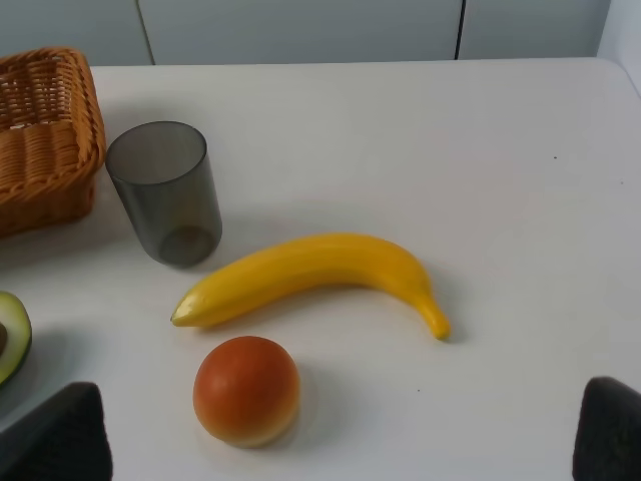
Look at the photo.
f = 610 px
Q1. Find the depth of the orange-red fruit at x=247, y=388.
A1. roughly 0.355 m

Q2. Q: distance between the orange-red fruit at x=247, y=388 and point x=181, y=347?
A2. roughly 0.099 m

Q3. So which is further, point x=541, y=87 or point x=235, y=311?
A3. point x=541, y=87

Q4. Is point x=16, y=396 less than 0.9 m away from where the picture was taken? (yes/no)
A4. yes

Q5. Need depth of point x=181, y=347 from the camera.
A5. roughly 0.435 m

